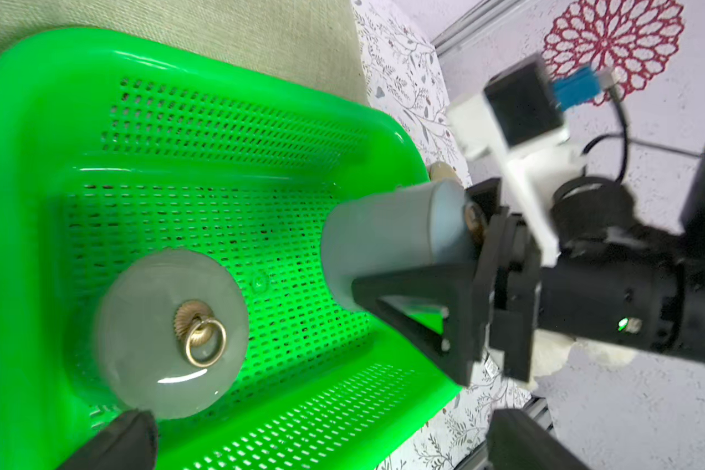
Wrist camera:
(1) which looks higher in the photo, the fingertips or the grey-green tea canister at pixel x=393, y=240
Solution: the grey-green tea canister at pixel x=393, y=240
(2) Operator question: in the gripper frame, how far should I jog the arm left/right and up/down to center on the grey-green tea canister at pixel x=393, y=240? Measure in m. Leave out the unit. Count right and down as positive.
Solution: [+0.036, +0.024]
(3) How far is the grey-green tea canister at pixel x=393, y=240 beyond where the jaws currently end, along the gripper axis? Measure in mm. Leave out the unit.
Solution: 130
